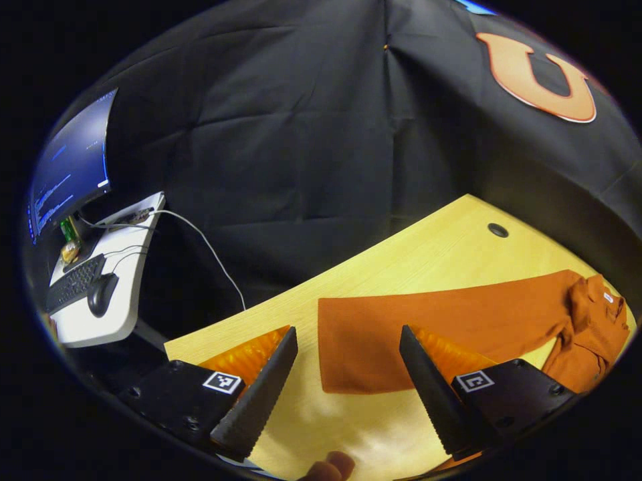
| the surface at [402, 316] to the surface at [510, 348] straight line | 14.5 cm |
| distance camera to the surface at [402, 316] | 20.6 cm |
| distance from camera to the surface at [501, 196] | 39.8 cm |
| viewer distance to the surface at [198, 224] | 65.0 cm |
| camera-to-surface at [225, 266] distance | 74.6 cm |
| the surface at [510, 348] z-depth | 13.5 cm |
